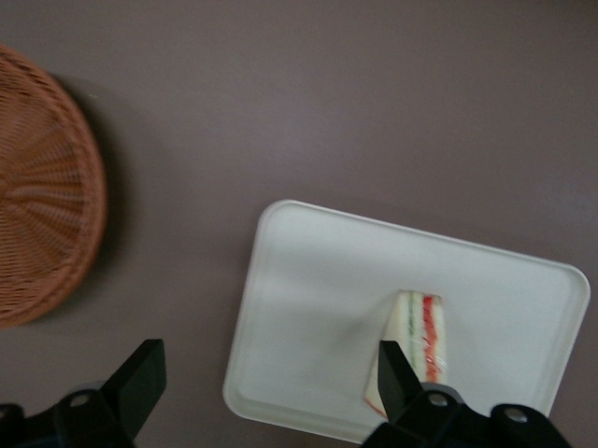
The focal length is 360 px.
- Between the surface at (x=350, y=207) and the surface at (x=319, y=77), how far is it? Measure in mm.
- Roughly 146 mm.
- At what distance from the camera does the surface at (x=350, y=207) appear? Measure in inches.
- 16.0 in from the camera.
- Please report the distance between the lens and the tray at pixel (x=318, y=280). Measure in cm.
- Its depth is about 41.5 cm.
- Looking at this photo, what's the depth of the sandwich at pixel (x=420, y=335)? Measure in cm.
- Close to 38.7 cm.
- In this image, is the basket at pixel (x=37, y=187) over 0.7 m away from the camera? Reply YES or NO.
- NO
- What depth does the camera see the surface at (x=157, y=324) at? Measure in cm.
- Depth: 42.6 cm.
